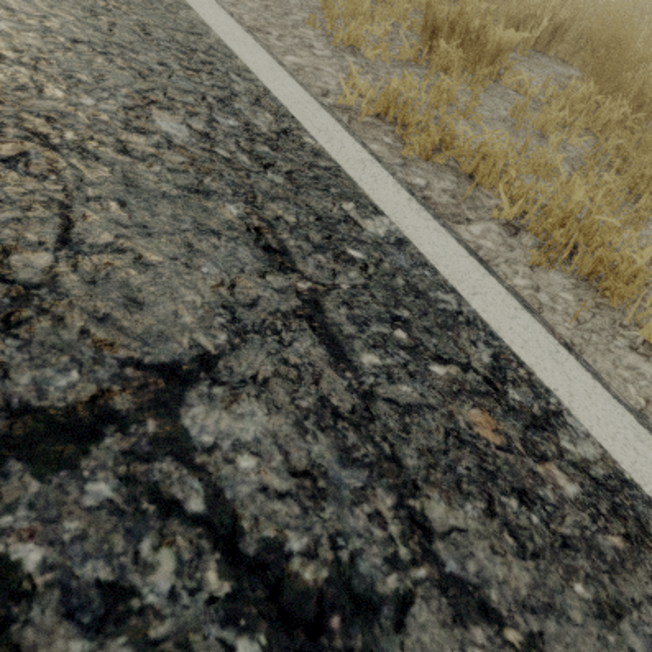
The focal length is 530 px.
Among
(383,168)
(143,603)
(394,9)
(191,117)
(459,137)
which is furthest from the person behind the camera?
(394,9)

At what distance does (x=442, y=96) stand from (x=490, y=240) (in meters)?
1.14

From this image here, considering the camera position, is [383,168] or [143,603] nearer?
[143,603]

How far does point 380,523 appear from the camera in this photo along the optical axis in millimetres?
734

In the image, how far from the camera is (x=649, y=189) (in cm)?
227

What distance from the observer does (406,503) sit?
767mm

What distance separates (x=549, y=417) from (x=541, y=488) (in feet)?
0.57

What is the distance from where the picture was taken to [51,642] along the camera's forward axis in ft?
1.86

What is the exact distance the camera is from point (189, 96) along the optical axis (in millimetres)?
1522

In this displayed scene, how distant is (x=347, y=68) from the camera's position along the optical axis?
2.51 metres

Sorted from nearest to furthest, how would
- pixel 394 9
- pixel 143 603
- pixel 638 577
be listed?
pixel 143 603 < pixel 638 577 < pixel 394 9

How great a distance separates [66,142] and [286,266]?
54 cm

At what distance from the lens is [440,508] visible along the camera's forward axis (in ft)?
2.54

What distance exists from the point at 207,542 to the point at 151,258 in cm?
53

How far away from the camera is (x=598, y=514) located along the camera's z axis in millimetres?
842

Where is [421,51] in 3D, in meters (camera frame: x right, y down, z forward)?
(0.60, -1.71, 3.14)

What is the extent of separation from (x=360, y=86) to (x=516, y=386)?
66.0 inches

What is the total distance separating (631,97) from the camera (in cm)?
303

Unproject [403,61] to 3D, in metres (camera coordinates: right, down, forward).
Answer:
(0.45, -1.51, 2.89)

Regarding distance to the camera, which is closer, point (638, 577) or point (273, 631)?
point (273, 631)

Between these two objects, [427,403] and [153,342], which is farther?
[427,403]

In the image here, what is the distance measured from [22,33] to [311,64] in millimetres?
1206

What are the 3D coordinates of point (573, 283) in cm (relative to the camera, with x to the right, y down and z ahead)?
(81, -14, 161)
